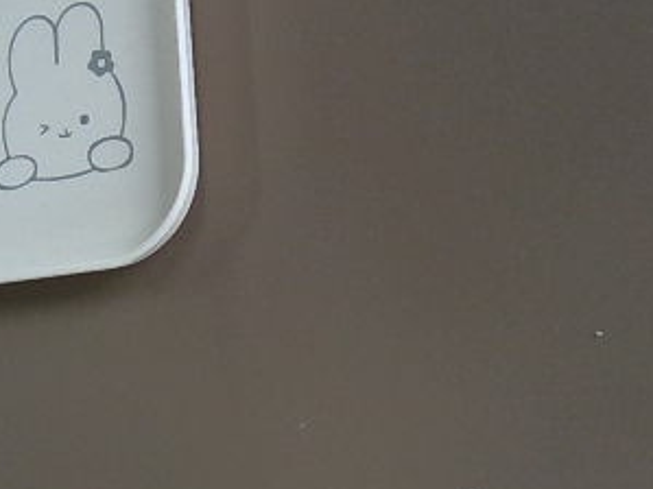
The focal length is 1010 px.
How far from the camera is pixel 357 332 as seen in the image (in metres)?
0.311

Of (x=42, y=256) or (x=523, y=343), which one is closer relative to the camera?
(x=523, y=343)

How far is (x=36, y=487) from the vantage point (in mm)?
350

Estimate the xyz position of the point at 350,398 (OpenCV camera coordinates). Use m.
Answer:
(0.007, 0.047, 0.310)

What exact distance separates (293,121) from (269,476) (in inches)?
4.49

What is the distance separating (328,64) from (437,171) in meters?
0.051

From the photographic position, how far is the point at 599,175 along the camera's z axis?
0.948ft

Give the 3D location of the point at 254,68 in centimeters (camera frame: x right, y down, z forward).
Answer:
(-2.4, -5.8, 33.4)

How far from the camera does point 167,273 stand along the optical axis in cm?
33.8

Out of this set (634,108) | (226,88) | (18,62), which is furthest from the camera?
(18,62)

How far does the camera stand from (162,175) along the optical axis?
340 millimetres

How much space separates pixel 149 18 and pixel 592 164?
0.520 ft

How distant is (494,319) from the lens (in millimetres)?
296

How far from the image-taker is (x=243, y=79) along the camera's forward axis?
0.335 meters

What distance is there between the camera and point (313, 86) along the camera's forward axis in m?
0.325

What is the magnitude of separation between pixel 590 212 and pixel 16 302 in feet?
0.664

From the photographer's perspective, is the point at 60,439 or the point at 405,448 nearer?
the point at 405,448

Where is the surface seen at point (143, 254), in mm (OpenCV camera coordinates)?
(-60, 3, 330)

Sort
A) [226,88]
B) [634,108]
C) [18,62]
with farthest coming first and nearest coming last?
[18,62] → [226,88] → [634,108]

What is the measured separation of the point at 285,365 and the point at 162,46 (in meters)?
0.117

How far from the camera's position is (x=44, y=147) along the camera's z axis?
361 millimetres

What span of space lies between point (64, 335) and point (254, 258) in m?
0.078

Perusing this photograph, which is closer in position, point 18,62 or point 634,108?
point 634,108
